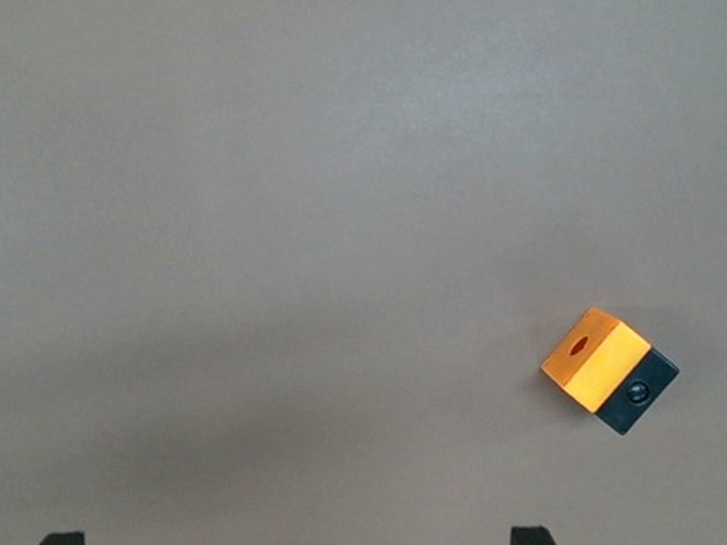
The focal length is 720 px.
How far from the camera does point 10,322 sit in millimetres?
644

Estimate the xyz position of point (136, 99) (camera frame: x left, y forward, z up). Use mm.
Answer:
(197, 621, 150)

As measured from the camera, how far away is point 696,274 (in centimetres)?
64.3

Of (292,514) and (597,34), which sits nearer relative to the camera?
(597,34)

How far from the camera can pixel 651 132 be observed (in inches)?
24.72

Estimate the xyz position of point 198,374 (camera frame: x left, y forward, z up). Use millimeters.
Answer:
(151, 650, -93)

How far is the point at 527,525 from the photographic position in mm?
671

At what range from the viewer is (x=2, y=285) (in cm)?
64.0

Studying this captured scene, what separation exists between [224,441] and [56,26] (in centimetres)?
39.5

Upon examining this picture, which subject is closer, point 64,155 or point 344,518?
point 64,155

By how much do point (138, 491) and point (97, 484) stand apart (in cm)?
3.9

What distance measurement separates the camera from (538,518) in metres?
0.670

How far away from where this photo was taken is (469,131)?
24.67 inches

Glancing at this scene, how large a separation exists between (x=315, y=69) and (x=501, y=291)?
0.253 meters

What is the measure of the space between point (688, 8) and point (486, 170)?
21.7cm

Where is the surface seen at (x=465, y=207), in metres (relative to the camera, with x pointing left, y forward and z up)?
(-0.089, 0.634, 0.057)

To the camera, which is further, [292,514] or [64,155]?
[292,514]

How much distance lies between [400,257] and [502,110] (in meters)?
0.154

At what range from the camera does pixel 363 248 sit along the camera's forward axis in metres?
0.638

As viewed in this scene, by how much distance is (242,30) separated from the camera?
0.615 m

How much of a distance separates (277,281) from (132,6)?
26.7 cm
